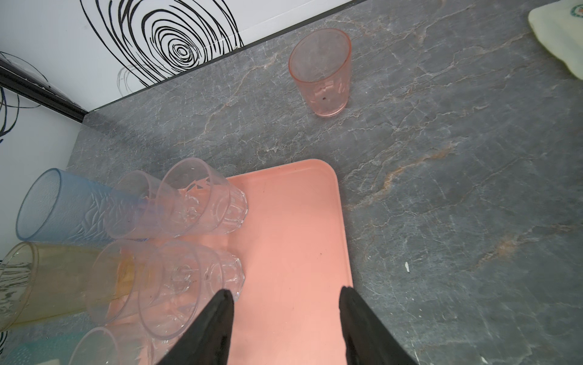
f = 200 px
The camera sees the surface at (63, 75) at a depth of 21.2 inches.
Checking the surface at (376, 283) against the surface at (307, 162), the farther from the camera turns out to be the surface at (307, 162).
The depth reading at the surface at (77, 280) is 9.5 inches.
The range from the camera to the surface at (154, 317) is 8.3 inches.
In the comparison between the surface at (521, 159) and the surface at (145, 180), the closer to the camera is the surface at (521, 159).
